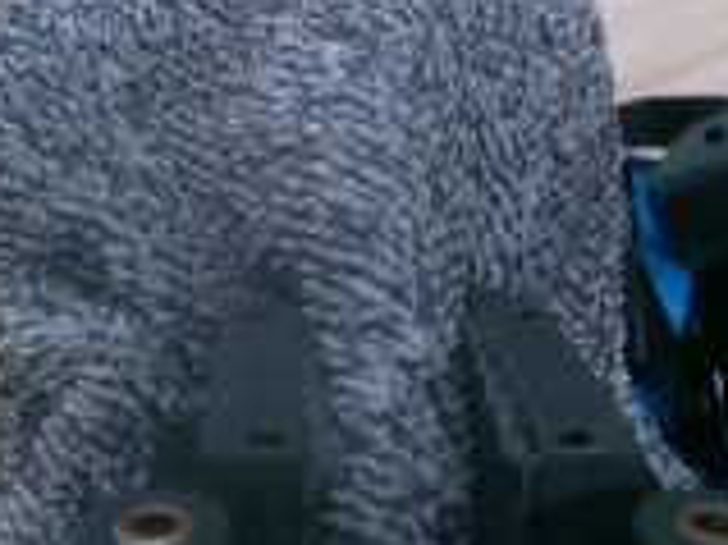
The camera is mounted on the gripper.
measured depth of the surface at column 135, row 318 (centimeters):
8.7
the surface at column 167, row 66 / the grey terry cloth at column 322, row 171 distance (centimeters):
2.0
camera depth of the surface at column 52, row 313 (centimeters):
8.7
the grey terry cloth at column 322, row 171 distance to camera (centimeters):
8.5
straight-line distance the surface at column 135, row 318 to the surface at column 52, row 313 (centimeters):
0.8
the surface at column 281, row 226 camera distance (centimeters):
8.5
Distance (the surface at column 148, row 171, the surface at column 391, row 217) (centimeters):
2.3
